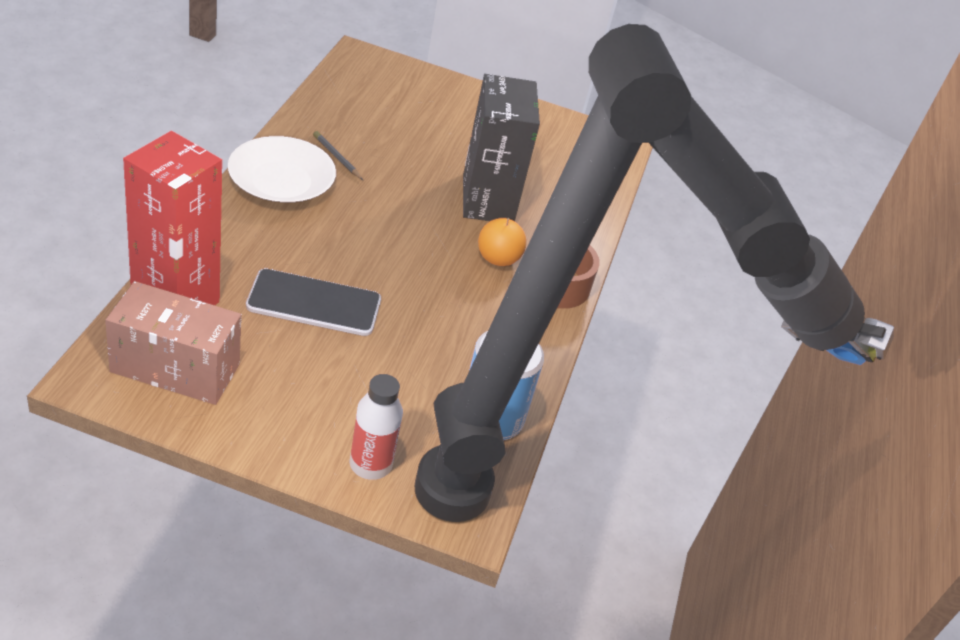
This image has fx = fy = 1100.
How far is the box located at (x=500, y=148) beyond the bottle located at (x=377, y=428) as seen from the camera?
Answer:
about 0.31 m
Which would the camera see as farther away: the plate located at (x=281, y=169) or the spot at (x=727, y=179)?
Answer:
the plate located at (x=281, y=169)
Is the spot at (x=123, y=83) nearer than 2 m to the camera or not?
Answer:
no
